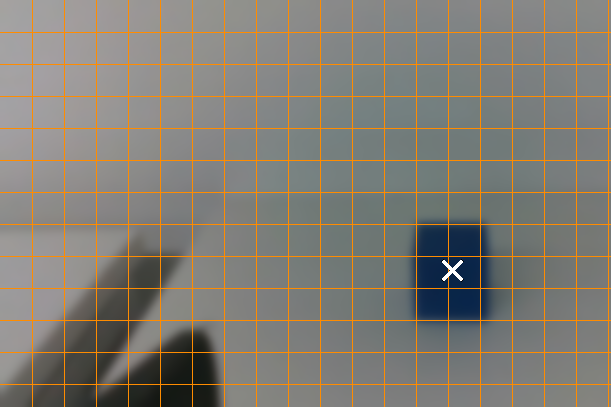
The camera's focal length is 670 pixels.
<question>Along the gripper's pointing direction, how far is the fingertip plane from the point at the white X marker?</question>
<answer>11.4 inches</answer>
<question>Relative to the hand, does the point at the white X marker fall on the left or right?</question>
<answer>right</answer>
